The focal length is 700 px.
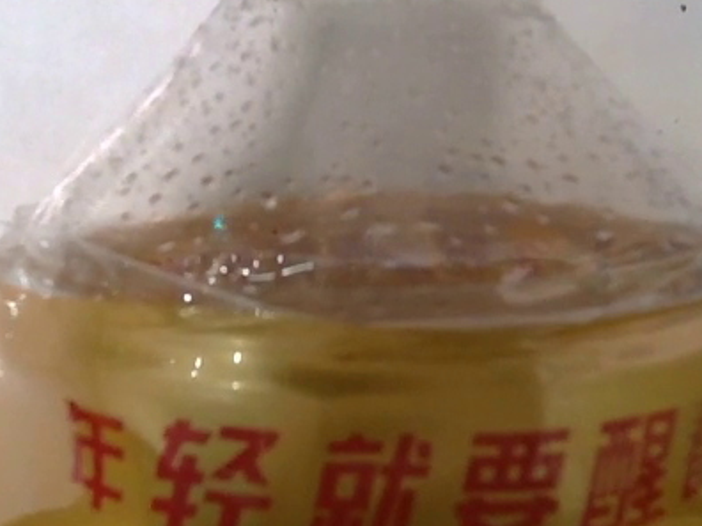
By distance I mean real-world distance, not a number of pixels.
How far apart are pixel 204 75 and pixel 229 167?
0.041ft

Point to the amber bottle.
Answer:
[376, 378]

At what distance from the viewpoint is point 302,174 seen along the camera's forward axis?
0.297ft

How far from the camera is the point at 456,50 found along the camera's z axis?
96mm

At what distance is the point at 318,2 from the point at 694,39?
63 millimetres

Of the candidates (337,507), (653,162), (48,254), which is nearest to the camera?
(337,507)

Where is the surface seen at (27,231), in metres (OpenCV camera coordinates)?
(-0.040, -0.004, 0.087)

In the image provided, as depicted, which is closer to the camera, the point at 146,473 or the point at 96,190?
the point at 146,473

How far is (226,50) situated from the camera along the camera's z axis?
91 mm

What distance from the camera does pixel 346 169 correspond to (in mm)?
91

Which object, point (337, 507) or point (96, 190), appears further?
point (96, 190)

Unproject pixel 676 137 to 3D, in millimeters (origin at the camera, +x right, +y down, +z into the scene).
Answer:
(54, -21, 113)

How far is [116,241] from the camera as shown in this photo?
87 millimetres

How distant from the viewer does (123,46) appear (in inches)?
3.44

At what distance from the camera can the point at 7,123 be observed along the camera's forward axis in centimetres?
8.5

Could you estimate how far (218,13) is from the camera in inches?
3.59
